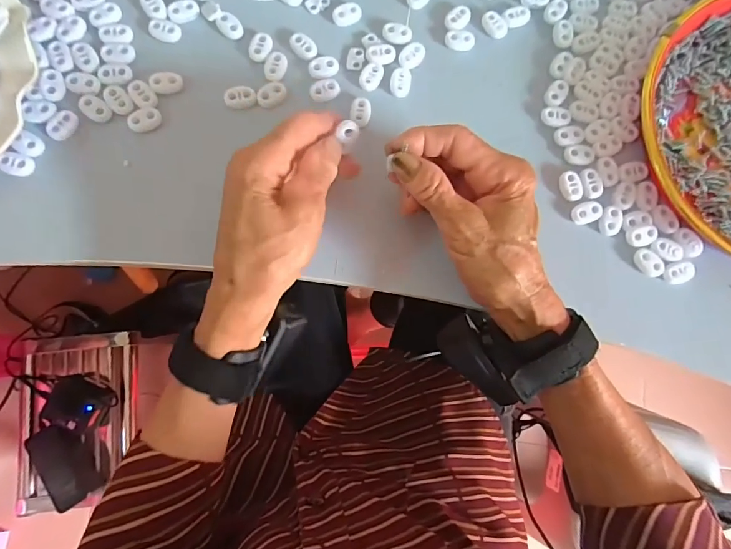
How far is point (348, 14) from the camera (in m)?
0.316
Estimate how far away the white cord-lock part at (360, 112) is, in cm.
30.7
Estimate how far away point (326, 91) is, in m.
0.304
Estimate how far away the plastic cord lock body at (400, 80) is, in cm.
31.6
